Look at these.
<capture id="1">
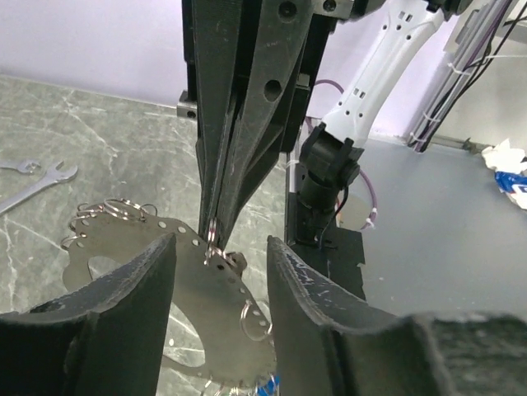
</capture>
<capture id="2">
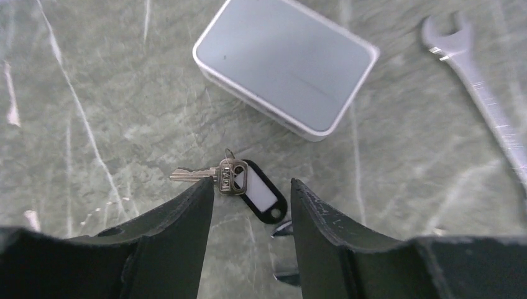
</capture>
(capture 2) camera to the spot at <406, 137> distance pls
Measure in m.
0.184 m.

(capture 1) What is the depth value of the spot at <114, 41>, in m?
0.741 m.

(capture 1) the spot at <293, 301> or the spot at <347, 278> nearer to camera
The spot at <293, 301>.

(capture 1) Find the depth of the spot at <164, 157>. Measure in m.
0.653 m.

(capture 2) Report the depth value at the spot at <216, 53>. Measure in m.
0.171 m.

